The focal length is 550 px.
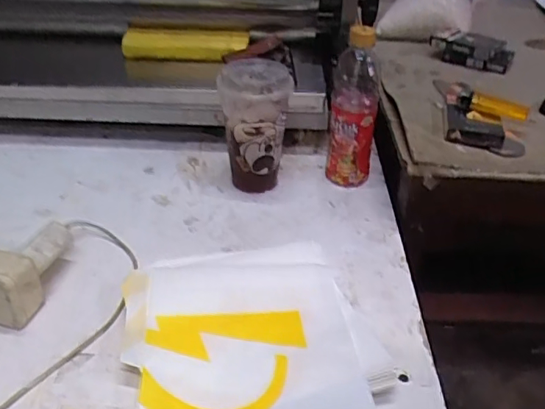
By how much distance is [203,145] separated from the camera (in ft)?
2.701

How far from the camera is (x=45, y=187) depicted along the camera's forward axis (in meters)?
0.702

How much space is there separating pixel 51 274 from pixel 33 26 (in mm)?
523

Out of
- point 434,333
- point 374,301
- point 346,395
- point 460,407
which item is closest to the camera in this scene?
point 346,395

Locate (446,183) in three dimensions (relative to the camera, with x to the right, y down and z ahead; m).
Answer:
(0.183, -0.022, 0.579)

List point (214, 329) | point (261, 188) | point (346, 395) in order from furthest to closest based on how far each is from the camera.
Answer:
point (261, 188), point (214, 329), point (346, 395)

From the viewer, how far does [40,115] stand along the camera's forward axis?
80.4 cm

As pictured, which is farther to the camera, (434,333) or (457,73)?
(434,333)

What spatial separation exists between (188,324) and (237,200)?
24.3 centimetres

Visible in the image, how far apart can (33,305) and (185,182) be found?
0.269 m

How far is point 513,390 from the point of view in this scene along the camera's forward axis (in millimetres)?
1266

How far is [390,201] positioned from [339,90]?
155 mm

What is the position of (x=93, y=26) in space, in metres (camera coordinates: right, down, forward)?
(-0.284, -0.283, 0.864)

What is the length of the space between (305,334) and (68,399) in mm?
200

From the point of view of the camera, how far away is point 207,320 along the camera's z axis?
1.571 ft

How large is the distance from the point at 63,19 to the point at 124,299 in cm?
57.5

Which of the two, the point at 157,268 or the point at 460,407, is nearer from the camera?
the point at 157,268

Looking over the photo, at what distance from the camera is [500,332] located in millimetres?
1402

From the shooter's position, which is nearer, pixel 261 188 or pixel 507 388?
pixel 261 188

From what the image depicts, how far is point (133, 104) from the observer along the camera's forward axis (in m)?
0.778

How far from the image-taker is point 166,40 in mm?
814

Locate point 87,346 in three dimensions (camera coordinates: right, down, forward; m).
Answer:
(-0.166, 0.127, 0.488)

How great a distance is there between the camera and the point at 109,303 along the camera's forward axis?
20.72 inches
